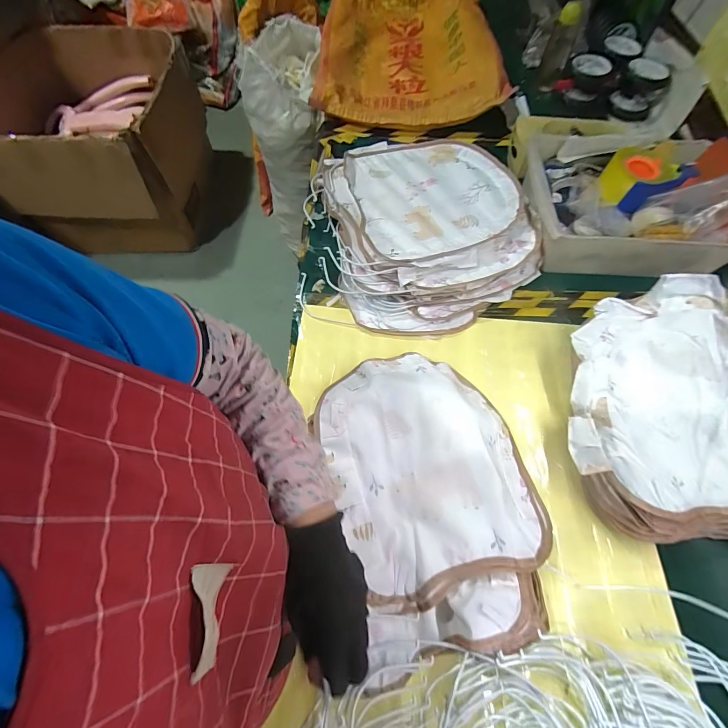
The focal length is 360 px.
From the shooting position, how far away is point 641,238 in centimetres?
72.8

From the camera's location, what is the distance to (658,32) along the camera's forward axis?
1042mm

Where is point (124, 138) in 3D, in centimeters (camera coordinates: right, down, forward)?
(-82.8, -78.3, 125.4)

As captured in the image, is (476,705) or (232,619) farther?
(476,705)

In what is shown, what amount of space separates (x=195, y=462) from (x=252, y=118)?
1.324m

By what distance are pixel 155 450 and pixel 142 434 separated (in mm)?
13

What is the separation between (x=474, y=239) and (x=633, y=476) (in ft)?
1.616

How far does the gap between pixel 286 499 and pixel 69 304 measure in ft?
0.765

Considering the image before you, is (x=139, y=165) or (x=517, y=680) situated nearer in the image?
(x=517, y=680)

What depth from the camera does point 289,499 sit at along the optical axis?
34.6cm

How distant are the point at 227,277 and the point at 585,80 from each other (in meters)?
1.495

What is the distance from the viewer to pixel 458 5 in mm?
1182

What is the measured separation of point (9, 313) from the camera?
0.573 ft

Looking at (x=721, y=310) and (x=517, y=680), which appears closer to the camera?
(x=517, y=680)

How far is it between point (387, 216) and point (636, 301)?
0.513 meters

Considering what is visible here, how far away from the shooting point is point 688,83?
3.125 feet

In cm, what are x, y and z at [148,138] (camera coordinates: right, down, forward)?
(-90.4, -94.5, 151.8)

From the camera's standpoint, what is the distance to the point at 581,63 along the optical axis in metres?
1.057

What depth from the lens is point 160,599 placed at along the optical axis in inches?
8.05

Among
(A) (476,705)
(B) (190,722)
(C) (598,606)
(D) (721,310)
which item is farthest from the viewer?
(D) (721,310)

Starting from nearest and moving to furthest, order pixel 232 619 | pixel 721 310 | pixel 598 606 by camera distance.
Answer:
pixel 232 619 → pixel 598 606 → pixel 721 310

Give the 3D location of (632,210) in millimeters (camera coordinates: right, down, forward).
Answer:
(592, -338, 797)

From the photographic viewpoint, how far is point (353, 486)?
0.574m
